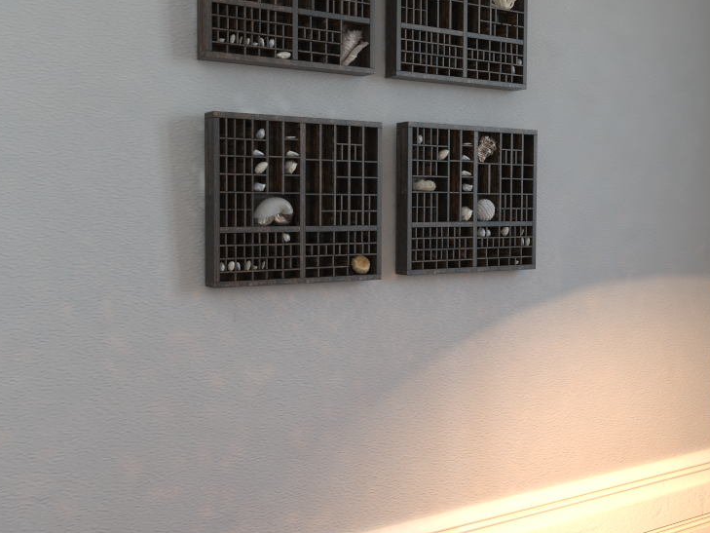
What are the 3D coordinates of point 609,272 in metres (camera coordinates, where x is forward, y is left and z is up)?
(2.81, -0.84, -0.02)

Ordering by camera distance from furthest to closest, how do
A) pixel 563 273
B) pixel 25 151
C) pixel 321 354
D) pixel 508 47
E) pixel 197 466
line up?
pixel 563 273 > pixel 508 47 > pixel 321 354 > pixel 197 466 > pixel 25 151

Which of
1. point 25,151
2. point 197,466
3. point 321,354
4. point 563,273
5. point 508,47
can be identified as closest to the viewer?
point 25,151

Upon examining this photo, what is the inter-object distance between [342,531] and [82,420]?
76 centimetres

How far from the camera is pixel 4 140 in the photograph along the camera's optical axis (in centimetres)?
186

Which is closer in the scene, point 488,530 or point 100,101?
point 100,101

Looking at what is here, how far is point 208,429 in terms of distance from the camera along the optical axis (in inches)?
82.8

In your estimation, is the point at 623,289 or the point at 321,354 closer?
the point at 321,354

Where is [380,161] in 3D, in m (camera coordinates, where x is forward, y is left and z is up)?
(2.26, -0.07, 0.28)

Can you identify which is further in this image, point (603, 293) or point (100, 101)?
point (603, 293)

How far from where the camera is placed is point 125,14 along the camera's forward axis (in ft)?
6.51

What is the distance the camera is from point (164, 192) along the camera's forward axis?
6.68 feet

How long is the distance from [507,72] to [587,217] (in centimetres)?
57

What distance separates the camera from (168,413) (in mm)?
2052

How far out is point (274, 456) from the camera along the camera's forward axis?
7.19 ft

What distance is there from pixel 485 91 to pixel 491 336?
73cm

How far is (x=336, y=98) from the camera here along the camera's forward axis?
227 cm

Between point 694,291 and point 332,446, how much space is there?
5.01 ft

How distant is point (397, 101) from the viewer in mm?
2370

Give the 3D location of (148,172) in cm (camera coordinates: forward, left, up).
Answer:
(202, 48, 22)

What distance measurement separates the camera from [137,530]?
79.5 inches

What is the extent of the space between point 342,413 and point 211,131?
81 cm

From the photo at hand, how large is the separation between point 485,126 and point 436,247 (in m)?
0.43
